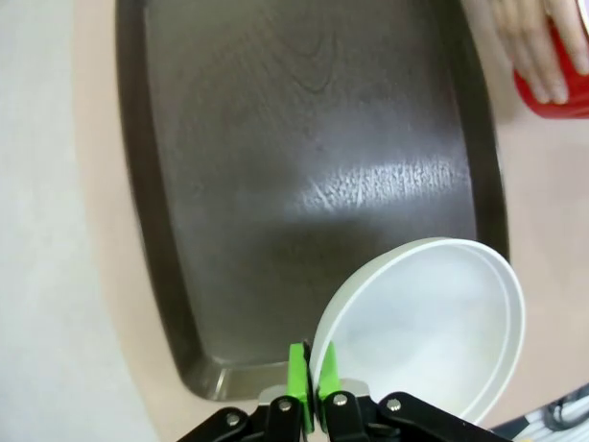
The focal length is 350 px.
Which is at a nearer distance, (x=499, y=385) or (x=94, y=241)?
(x=499, y=385)

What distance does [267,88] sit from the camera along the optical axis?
25.2cm

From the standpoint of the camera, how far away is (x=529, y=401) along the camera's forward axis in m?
0.327

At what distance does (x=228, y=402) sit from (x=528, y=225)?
1.080ft

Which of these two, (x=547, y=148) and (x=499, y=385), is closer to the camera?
(x=499, y=385)

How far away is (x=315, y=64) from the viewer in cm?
25.2

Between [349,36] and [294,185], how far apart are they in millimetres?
130

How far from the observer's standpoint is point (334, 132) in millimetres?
258

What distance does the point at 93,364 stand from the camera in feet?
0.894

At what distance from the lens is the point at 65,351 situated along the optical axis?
0.881 ft

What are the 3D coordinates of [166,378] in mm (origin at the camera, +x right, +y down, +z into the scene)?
(-116, 142, 279)

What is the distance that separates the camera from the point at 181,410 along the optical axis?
283 millimetres

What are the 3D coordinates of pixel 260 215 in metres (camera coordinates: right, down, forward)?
(-0.026, -0.004, 0.263)

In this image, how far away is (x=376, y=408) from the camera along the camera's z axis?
0.090 m

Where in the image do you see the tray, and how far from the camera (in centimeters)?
(309, 165), 25.9 centimeters

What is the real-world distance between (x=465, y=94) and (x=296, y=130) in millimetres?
150

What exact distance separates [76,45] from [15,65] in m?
0.076
